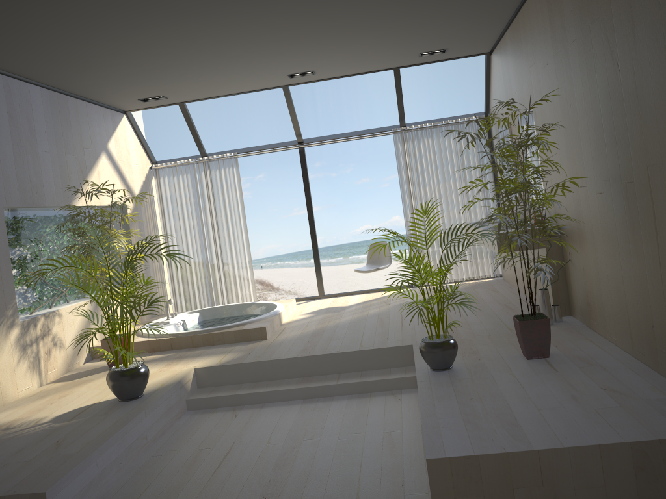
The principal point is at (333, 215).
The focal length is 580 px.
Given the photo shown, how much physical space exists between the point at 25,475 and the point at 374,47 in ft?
15.3

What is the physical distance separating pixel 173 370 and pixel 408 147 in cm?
409

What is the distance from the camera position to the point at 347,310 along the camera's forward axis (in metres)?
6.60

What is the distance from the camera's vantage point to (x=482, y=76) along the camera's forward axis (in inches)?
668

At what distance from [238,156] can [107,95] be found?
6.43 ft

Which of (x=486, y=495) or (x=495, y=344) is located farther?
(x=495, y=344)

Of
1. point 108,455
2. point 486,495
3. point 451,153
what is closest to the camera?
point 486,495

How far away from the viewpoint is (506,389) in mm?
3322

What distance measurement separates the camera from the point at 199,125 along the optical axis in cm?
1719

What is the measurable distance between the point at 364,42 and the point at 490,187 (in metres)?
2.77

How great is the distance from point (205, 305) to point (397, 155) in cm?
327

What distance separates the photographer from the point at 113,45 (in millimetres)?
4743

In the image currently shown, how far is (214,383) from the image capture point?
15.8ft

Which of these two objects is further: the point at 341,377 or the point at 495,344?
the point at 341,377

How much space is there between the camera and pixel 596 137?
12.2 feet

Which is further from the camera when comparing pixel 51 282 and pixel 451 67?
pixel 451 67

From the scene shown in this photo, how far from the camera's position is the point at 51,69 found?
516cm

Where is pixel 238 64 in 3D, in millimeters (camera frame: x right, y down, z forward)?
(-960, -1527, 5841)

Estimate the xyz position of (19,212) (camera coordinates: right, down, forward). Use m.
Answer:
(-2.76, -0.02, 5.07)

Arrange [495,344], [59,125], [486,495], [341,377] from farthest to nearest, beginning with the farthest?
[59,125] > [341,377] > [495,344] > [486,495]

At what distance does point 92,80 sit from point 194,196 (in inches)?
93.8

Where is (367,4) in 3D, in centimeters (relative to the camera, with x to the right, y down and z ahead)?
(28, -168, 460)

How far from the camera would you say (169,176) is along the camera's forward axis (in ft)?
25.6
